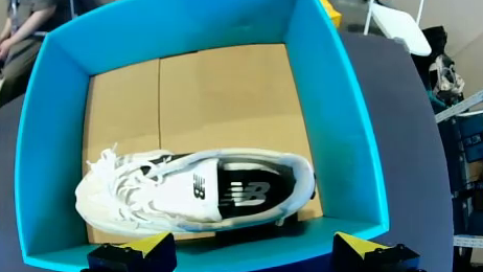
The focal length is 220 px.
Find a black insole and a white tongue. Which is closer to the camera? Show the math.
Black insole: at (247, 191), depth ≈ 24.4 cm
White tongue: at (187, 194), depth ≈ 18.1 cm
Depths: 18.1 < 24.4
Answer: white tongue
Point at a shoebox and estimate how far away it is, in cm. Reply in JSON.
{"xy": [208, 82], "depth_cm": 31.3}
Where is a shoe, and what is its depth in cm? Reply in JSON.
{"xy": [214, 190], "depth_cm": 17.6}
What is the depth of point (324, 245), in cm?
15.1
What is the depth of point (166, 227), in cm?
18.1
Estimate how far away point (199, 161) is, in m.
0.189
